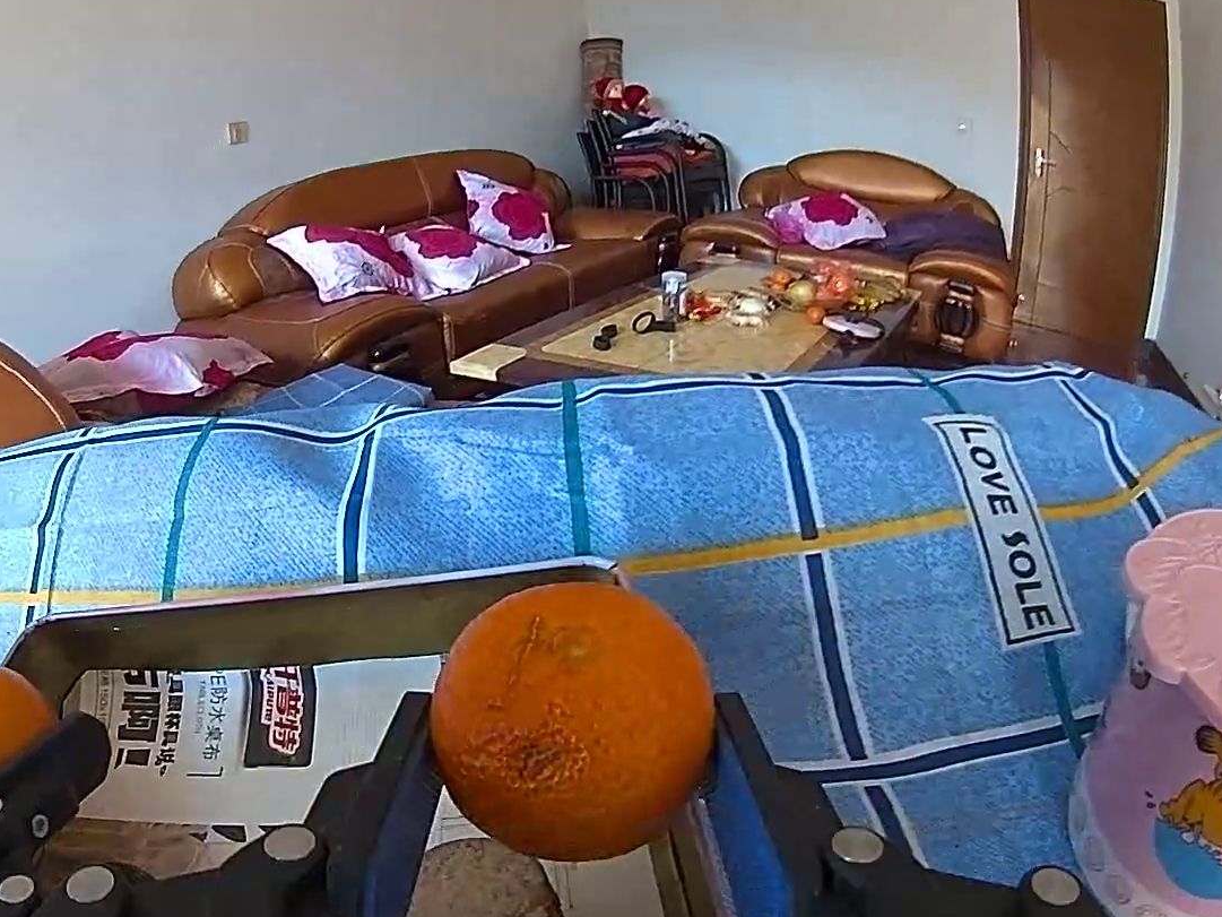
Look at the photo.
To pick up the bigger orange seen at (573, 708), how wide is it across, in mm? 43 mm
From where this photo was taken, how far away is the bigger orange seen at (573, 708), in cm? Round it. 10 cm
